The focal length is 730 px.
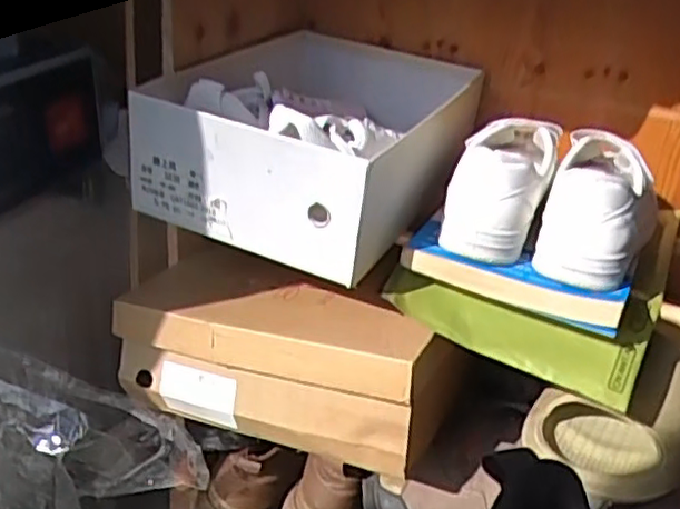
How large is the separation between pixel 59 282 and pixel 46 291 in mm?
16

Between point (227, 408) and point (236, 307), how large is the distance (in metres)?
0.080

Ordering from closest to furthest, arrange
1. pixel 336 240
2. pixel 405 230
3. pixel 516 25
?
pixel 336 240 < pixel 405 230 < pixel 516 25

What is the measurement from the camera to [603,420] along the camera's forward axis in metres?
0.597

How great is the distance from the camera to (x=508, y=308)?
545 millimetres

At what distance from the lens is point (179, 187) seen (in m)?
0.545

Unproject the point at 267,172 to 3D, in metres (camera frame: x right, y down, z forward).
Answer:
(-0.050, -0.057, 0.508)

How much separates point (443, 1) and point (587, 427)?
1.172 feet

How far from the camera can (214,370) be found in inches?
22.68

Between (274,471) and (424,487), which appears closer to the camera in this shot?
(424,487)

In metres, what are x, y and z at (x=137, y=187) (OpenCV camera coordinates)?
(-0.156, -0.052, 0.566)

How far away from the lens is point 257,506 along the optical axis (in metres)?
0.686

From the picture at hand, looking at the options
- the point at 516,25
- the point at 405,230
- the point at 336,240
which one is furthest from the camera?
the point at 516,25

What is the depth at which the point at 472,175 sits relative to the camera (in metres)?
0.527

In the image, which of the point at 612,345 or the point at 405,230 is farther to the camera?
the point at 405,230

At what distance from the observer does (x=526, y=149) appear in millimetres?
601

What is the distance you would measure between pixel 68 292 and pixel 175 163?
9.66 inches

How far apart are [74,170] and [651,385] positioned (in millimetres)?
519

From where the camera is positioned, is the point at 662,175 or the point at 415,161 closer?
the point at 415,161

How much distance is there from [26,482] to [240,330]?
222 mm

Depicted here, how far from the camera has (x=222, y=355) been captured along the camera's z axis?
0.563 metres

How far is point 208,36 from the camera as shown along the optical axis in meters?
0.588

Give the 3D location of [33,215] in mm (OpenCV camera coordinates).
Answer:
(-277, -36, 664)
